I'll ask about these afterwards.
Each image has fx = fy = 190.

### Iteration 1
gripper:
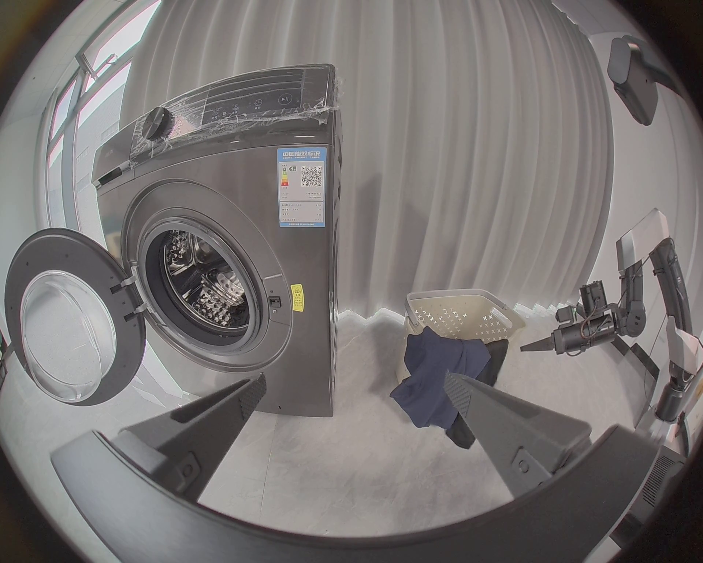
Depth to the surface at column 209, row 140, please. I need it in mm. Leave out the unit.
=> 193
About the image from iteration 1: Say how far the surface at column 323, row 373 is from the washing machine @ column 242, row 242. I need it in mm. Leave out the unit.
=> 330
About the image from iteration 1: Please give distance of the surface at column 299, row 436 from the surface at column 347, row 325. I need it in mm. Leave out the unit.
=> 586

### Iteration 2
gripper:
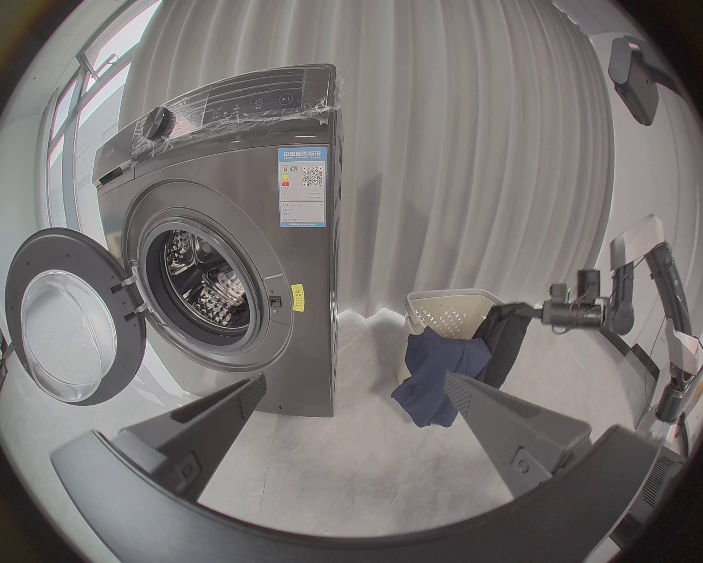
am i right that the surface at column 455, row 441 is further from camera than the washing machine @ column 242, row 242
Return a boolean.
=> True
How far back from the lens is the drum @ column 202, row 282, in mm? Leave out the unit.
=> 615
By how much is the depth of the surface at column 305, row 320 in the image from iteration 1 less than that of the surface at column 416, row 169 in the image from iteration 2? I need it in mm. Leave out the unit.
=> 393

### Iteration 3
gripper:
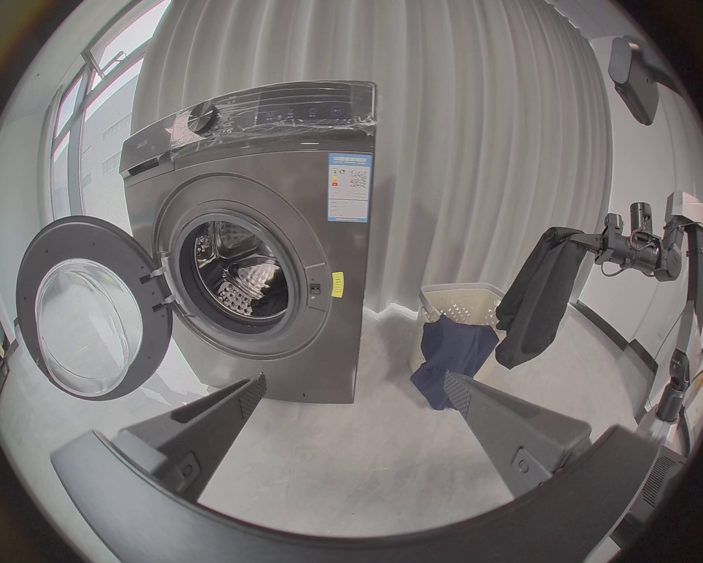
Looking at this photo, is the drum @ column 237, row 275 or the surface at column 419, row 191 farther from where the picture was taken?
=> surface at column 419, row 191
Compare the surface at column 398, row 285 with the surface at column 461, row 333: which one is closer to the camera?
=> surface at column 461, row 333
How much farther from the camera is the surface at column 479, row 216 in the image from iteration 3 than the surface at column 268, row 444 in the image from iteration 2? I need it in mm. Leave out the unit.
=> 401
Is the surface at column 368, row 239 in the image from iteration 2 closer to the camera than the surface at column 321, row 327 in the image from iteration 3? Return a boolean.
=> False

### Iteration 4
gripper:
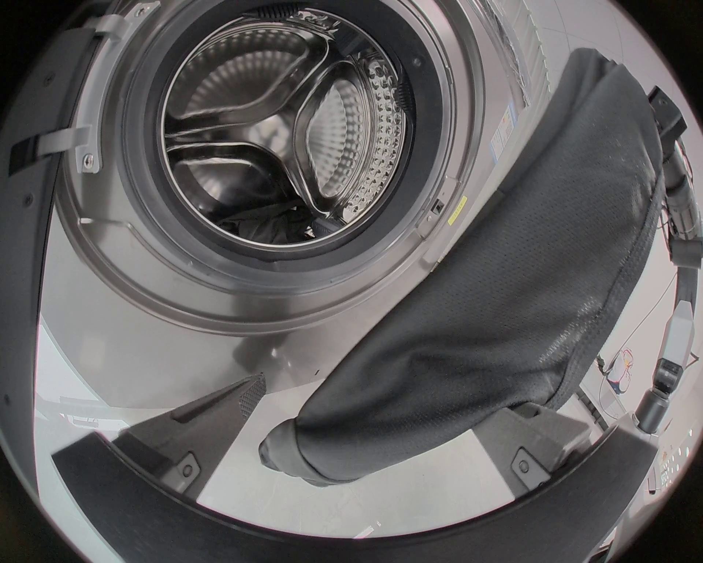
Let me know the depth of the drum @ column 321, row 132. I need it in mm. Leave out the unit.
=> 353
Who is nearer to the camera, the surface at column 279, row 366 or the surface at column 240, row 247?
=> surface at column 240, row 247

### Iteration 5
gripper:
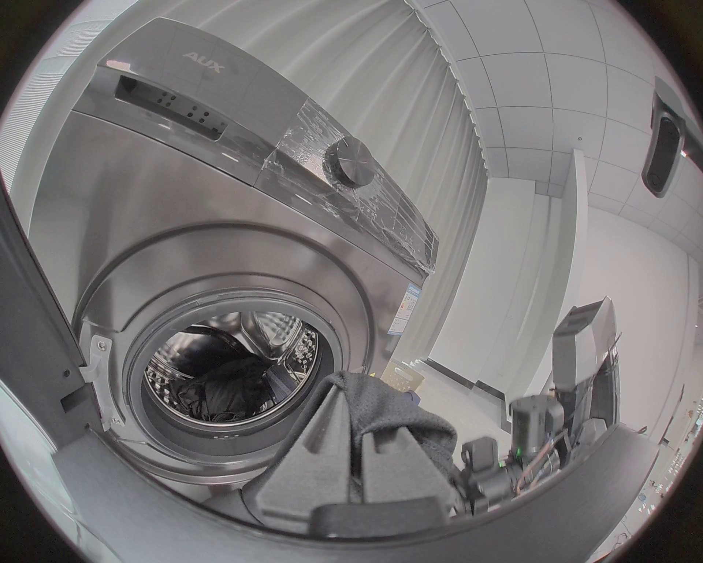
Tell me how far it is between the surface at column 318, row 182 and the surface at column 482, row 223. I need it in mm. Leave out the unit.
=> 2796
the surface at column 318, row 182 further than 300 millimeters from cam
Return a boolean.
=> False
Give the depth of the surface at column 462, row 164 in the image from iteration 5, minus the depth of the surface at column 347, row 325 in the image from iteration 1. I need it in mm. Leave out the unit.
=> 523
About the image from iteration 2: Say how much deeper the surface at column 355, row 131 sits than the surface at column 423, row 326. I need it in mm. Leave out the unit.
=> 199
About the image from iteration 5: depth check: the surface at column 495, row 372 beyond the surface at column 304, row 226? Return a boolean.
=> True
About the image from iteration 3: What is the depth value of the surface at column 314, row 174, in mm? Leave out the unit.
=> 275
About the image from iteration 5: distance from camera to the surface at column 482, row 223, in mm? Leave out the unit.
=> 2205
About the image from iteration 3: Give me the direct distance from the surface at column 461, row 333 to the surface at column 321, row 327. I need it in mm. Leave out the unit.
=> 356
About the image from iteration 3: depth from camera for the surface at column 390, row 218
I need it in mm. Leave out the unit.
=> 823
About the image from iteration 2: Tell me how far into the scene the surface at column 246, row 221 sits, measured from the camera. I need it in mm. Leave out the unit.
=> 262
